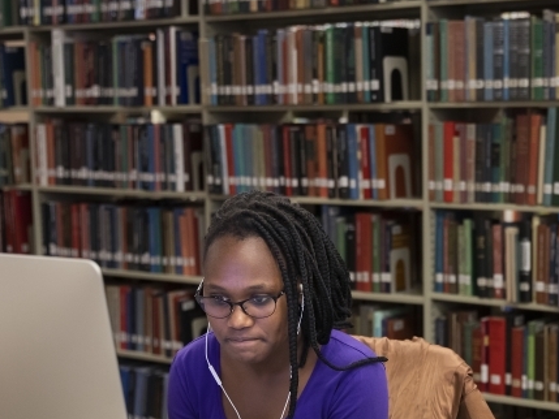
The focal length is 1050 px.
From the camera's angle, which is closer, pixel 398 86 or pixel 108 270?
pixel 398 86

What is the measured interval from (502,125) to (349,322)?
1423mm

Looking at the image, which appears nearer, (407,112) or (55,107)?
(407,112)

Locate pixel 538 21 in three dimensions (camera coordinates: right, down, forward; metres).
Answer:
(0.78, -0.57, 3.14)

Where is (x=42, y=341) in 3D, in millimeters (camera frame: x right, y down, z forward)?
(-268, 150, 1206)

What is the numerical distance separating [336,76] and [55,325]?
98.1 inches

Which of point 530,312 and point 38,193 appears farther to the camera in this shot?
point 38,193

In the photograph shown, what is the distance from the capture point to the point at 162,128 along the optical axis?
159 inches

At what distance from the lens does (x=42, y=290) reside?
1.20 meters

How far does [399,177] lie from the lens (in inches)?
138

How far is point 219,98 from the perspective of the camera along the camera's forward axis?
12.8 ft

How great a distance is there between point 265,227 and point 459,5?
6.09 ft

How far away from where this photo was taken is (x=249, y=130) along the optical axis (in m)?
3.80

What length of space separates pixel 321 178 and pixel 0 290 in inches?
96.7

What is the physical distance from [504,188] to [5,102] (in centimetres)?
229

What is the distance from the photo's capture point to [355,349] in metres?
1.92

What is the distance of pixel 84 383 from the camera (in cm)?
119

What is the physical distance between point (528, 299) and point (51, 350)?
2.28m

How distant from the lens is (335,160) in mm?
3598

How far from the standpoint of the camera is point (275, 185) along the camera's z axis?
377cm

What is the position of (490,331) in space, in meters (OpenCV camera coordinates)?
(0.67, 0.39, 3.32)
